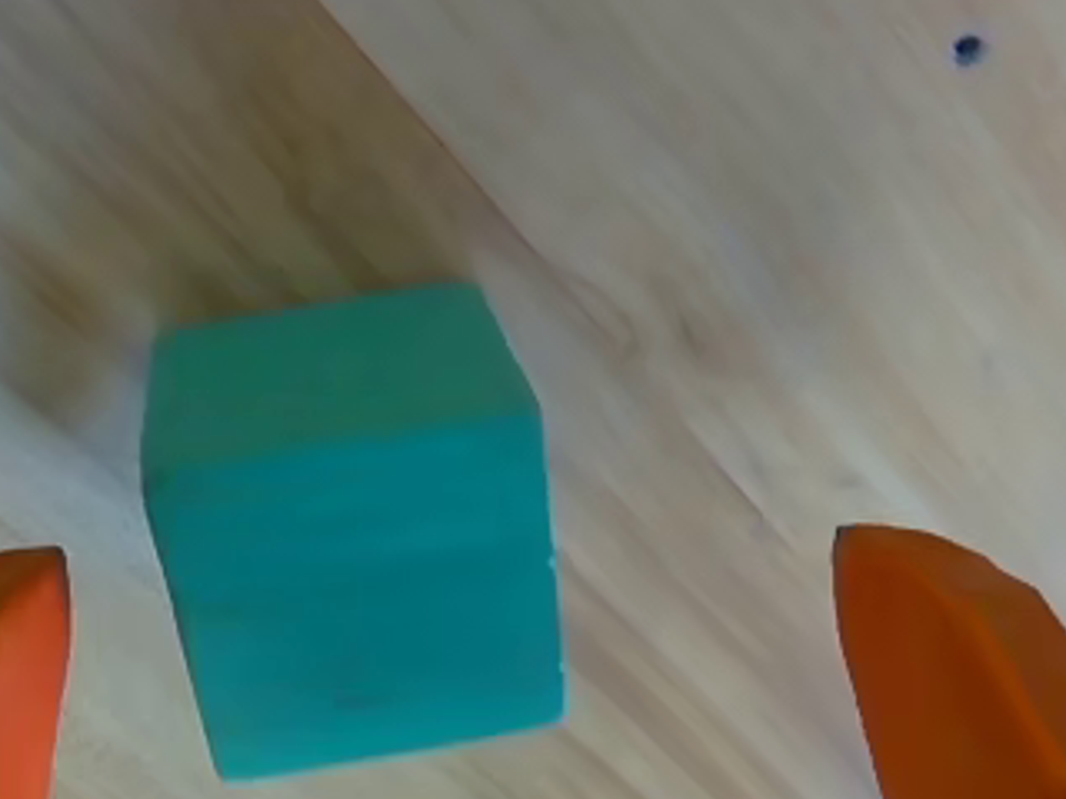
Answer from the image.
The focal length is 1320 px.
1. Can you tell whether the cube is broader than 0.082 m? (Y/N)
N
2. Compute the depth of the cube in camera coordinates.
~0.132 m
